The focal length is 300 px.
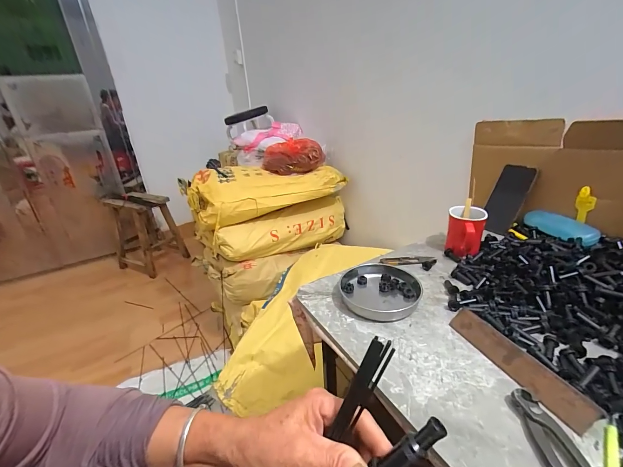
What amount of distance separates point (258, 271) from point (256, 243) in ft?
0.406

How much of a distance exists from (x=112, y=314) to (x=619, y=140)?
251.0 cm

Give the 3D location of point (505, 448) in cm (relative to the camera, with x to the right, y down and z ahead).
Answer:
(20.3, 22.4, 31.1)

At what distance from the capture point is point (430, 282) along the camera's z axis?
0.586 m

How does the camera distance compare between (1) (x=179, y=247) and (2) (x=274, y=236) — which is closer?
(2) (x=274, y=236)

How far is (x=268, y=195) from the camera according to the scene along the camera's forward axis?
1.229 m

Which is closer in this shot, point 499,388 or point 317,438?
point 317,438

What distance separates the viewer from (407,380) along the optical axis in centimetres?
38.9

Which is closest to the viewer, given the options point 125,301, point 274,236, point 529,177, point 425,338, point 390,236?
point 425,338

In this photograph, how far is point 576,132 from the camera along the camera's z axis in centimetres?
63.2

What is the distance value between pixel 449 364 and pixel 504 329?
0.356 feet

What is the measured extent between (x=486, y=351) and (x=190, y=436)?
0.384 meters

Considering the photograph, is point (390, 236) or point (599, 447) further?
point (390, 236)

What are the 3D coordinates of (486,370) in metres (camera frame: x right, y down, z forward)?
(0.231, 0.182, 0.394)

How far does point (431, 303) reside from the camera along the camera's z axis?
1.714ft

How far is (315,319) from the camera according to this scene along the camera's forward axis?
50.8cm

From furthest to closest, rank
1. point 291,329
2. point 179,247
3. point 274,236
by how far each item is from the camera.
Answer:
point 179,247 → point 274,236 → point 291,329

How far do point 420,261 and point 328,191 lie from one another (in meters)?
0.733

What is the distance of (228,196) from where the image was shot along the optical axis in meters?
1.172

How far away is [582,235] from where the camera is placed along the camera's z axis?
2.044 feet

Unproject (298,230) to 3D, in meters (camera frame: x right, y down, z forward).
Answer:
(-0.056, -0.015, 1.314)

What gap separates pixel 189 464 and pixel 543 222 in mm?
821

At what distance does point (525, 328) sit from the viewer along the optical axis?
1.465 feet
